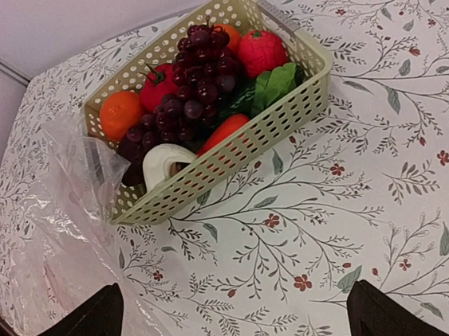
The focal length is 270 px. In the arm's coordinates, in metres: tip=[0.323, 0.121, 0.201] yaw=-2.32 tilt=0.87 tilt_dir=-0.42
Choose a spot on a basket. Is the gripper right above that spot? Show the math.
Basket: pixel (238, 8)
Where the gripper would land: (301, 273)
Error right in the picture ≈ -0.036 m
Error up in the picture ≈ 0.347 m
Picture right, in the arm's axes = (cos(yaw), sin(yaw)) = (cos(-2.32), sin(-2.32)) = (-0.681, -0.732)
Picture up, in the arm's axes = (-sin(yaw), cos(yaw)) = (0.732, -0.681)
Move = error right × picture right + error up × picture up = -0.036 × (-0.681, -0.732) + 0.347 × (0.732, -0.681) = (0.279, -0.210) m
Goal = tip + move = (0.323, 0.121) + (0.279, -0.210) = (0.602, -0.089) m
Distance to move = √(0.279² + (-0.210)²) = 0.349 m
Lined up (within 0.02 m)? 0.349 ≥ 0.02, so no
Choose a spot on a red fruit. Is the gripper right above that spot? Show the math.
Red fruit: pixel (159, 84)
Where the gripper would land: (301, 273)
Error right in the picture ≈ -0.141 m
Error up in the picture ≈ 0.225 m
Picture right, in the arm's axes = (cos(yaw), sin(yaw)) = (cos(-2.32), sin(-2.32)) = (-0.681, -0.732)
Picture up, in the arm's axes = (-sin(yaw), cos(yaw)) = (0.732, -0.681)
Move = error right × picture right + error up × picture up = -0.141 × (-0.681, -0.732) + 0.225 × (0.732, -0.681) = (0.261, -0.050) m
Goal = tip + move = (0.323, 0.121) + (0.261, -0.050) = (0.584, 0.071) m
Distance to move = √(0.261² + (-0.050)²) = 0.266 m
Lined up (within 0.02 m)? 0.266 ≥ 0.02, so no
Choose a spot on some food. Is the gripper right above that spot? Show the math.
Food: pixel (121, 111)
Where the gripper would land: (301, 273)
Error right in the picture ≈ -0.203 m
Error up in the picture ≈ 0.204 m
Picture right, in the arm's axes = (cos(yaw), sin(yaw)) = (cos(-2.32), sin(-2.32)) = (-0.681, -0.732)
Picture up, in the arm's axes = (-sin(yaw), cos(yaw)) = (0.732, -0.681)
Move = error right × picture right + error up × picture up = -0.203 × (-0.681, -0.732) + 0.204 × (0.732, -0.681) = (0.288, 0.010) m
Goal = tip + move = (0.323, 0.121) + (0.288, 0.010) = (0.611, 0.131) m
Distance to move = √(0.288² + 0.010²) = 0.288 m
Lined up (within 0.02 m)? 0.288 ≥ 0.02, so no
